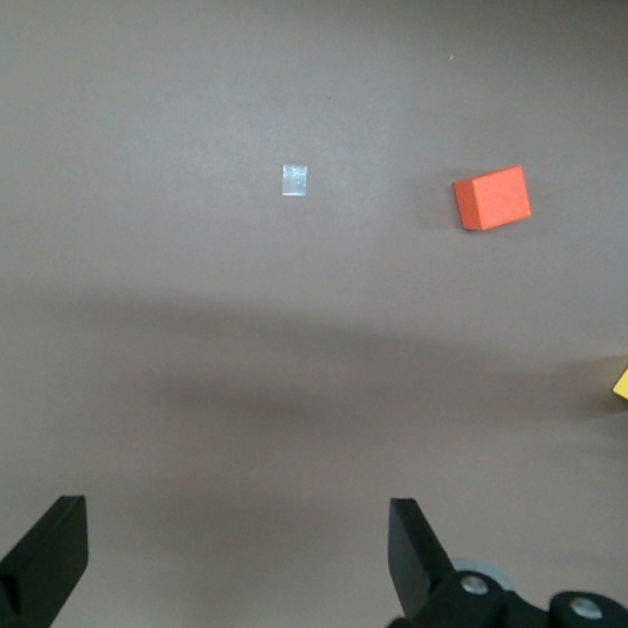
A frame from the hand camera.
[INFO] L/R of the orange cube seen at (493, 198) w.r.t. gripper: Right.
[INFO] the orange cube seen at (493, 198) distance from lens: 485 millimetres.
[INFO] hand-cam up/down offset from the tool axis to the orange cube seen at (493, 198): 145 millimetres up.
